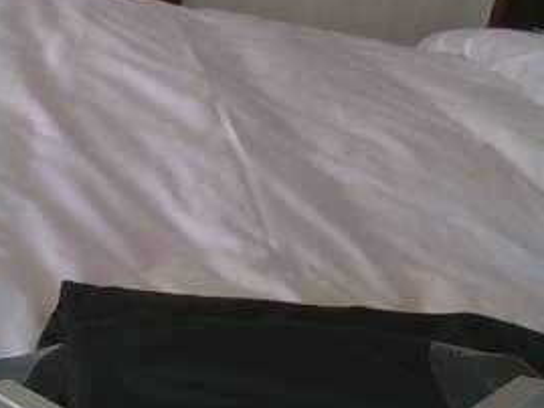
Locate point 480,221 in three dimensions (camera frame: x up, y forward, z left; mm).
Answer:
(-16, 796, -201)

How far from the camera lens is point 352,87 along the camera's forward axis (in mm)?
1207

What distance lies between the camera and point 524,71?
1592 millimetres

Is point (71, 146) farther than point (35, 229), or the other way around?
point (71, 146)

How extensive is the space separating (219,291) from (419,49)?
1553 mm

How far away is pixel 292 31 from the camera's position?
1.58m

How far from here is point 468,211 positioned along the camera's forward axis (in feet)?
2.65

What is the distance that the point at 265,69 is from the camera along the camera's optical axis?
48.01 inches

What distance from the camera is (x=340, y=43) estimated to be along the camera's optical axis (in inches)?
64.26

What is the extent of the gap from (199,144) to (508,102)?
68.4cm

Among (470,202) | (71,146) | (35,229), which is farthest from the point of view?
(470,202)

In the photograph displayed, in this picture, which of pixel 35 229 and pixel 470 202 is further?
pixel 470 202

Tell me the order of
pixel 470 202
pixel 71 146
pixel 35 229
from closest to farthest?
pixel 35 229, pixel 71 146, pixel 470 202

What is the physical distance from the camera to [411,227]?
29.43 inches

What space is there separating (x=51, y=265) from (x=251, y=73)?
711 mm

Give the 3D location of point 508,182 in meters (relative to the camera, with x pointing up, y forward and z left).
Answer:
(0.025, 0.923, -0.265)

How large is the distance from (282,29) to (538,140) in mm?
641

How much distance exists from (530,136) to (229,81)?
1.352 feet

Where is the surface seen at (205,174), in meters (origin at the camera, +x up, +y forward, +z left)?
(0.028, 0.745, 0.063)

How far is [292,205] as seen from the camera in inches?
28.22

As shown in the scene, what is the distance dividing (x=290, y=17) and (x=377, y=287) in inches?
129.31

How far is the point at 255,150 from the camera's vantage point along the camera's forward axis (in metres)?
0.83
